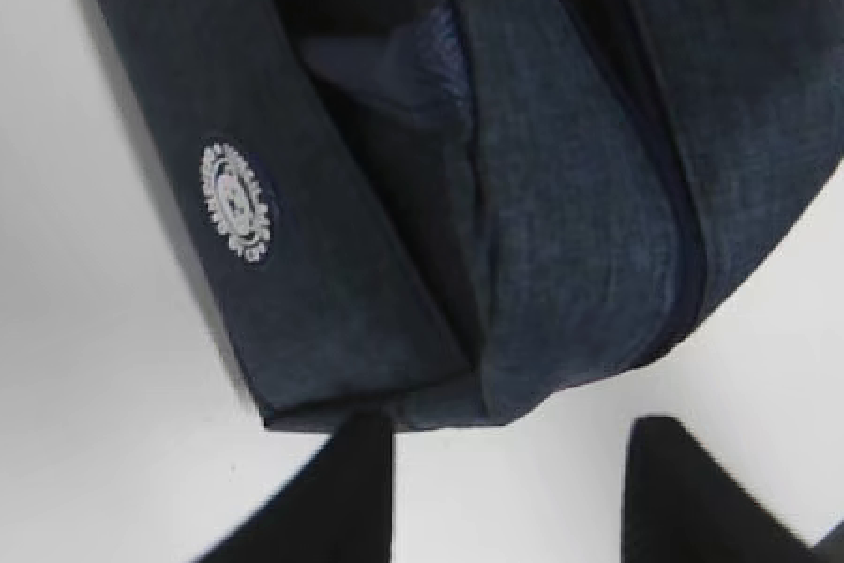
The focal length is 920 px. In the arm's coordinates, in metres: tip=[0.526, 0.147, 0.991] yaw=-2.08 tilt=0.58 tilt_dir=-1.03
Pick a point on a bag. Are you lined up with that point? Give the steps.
Bag: at (496, 92)
Spot straight below the gripper: (316, 405)
Error right in the image ≈ 0.010 m
Error up in the image ≈ 0.065 m
Image right, in the arm's axes = (cos(yaw), sin(yaw)) = (cos(-2.08), sin(-2.08)) = (-0.487, -0.873)
Image up, in the arm's axes = (-sin(yaw), cos(yaw)) = (0.873, -0.487)
Move = error right · image right + error up · image up = 0.010 · (-0.487, -0.873) + 0.065 · (0.873, -0.487) = (0.052, -0.040) m
New position = tip + move = (0.526, 0.147) + (0.052, -0.040) = (0.578, 0.107) m
Length of the move = √(0.052² + (-0.040)²) = 0.066 m
Lined up (within 0.02 m)? 0.066 ≥ 0.02, so no
